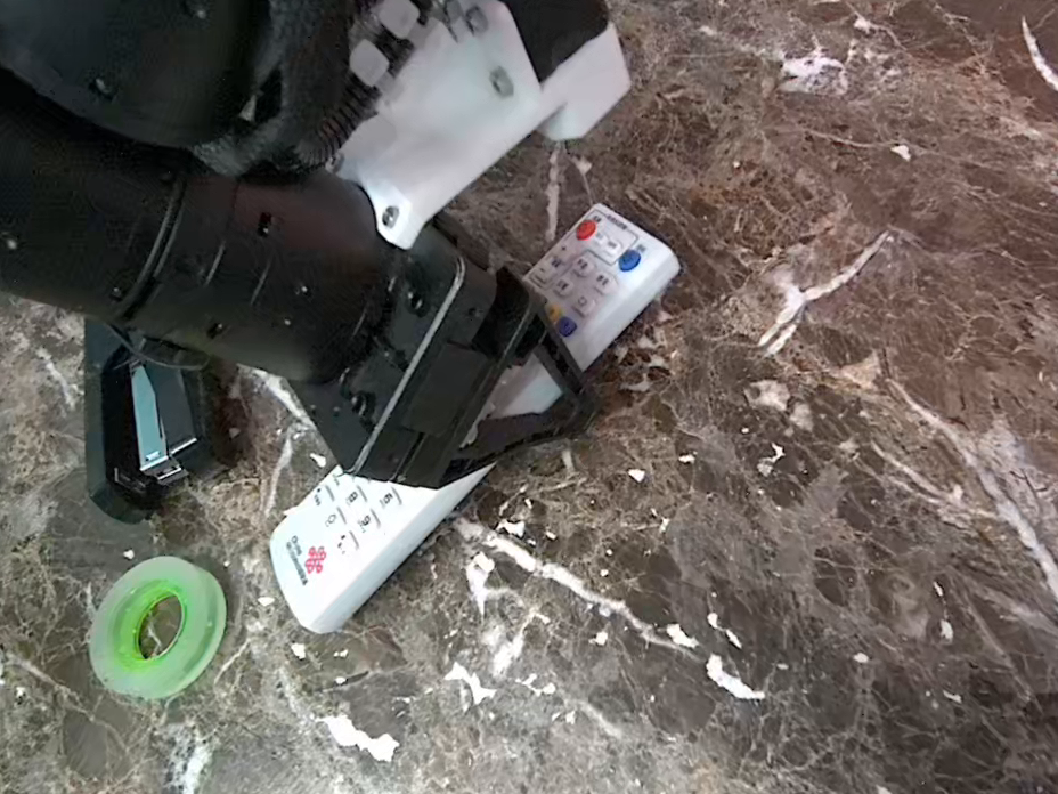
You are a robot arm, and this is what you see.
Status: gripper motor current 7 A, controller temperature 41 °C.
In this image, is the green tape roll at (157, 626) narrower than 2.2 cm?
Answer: no
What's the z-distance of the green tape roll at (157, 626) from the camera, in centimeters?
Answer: 31.3
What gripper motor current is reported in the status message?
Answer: The reported gripper motor current is 7 A.
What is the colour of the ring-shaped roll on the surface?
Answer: Translucent green
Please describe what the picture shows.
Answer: A black robotic gripper is positioned over a white remote control on a brown marbled surface, with a green roll of tape and a dark object nearby.
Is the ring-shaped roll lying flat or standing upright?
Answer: Lying flat
